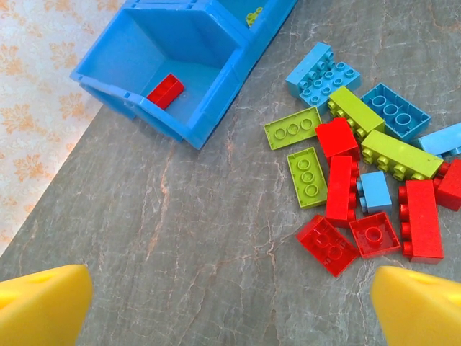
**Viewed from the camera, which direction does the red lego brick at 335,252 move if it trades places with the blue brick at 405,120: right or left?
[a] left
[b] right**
b

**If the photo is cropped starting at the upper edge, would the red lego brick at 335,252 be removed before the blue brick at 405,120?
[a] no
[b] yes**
a

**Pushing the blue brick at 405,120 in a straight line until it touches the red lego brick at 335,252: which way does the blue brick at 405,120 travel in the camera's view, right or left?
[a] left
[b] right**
a

